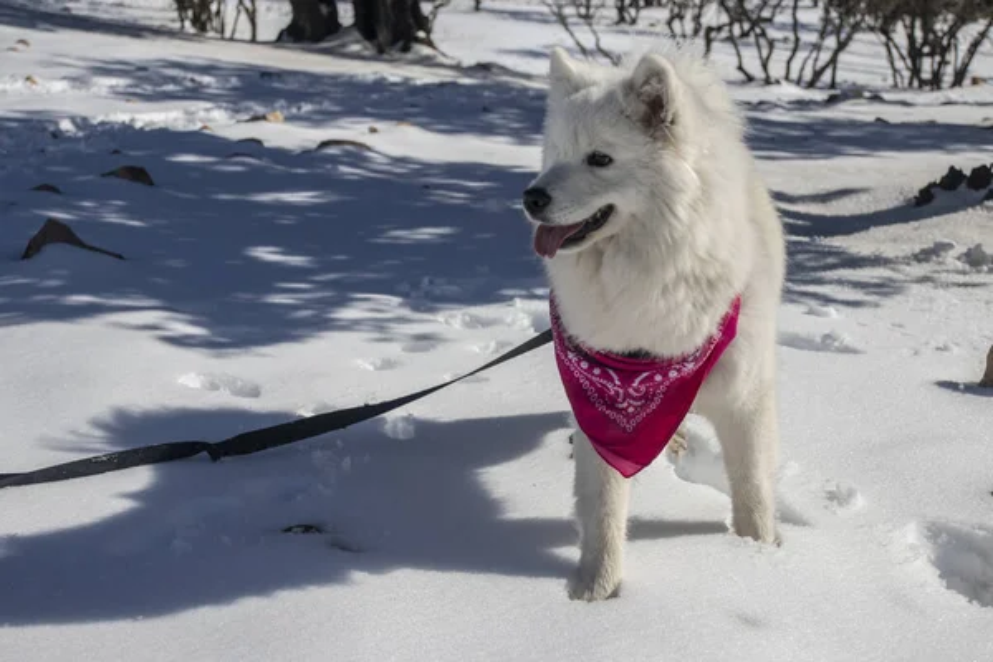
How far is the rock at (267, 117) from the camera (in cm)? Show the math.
Endpoints: (244, 120), (284, 120)
Actual span ≈ 36.8 cm
Span in pixels = 284 - 244 = 40 px
Focal length ≈ 1030 px
Depth = focal length · actual span / span in pixels = 1030 · 36.8 / 40 = 947.6 cm
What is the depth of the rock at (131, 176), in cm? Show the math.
Endpoints: (100, 174), (155, 185)
Actual span ≈ 37.3 cm
Span in pixels = √((155 - 100)² + (185 - 174)²) = 56 px
Depth = focal length · actual span / span in pixels = 1030 · 37.3 / 56 = 686.1 cm
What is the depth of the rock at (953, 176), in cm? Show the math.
Endpoints: (960, 168), (942, 190)
Actual span ≈ 19.7 cm
Span in pixels = √((960 - 942)² + (190 - 168)²) = 28 px
Depth = focal length · actual span / span in pixels = 1030 · 19.7 / 28 = 724.7 cm
